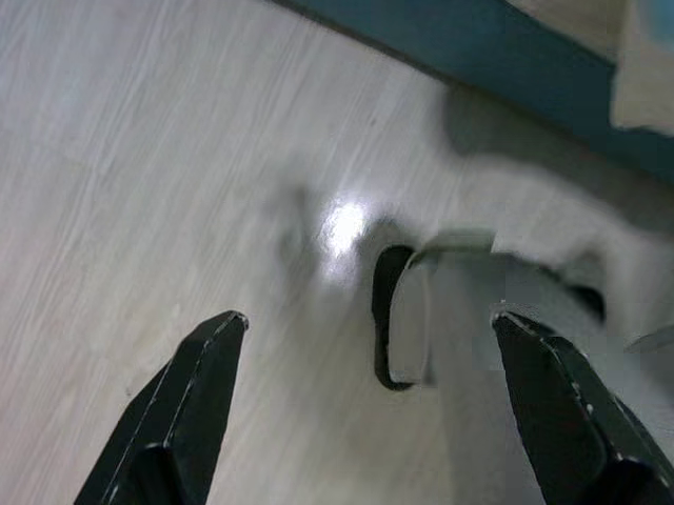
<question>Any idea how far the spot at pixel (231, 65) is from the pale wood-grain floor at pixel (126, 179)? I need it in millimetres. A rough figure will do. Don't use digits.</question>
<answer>two hundred one millimetres</answer>
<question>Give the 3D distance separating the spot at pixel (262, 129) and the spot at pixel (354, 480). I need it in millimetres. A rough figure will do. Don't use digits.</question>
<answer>four hundred eighty-seven millimetres</answer>
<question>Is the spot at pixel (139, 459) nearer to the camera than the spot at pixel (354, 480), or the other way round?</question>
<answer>the spot at pixel (139, 459)</answer>
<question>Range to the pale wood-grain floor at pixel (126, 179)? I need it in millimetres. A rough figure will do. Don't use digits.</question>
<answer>five hundred sixty-four millimetres</answer>
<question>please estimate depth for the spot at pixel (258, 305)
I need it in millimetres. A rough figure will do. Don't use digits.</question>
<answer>five hundred seventy-three millimetres</answer>
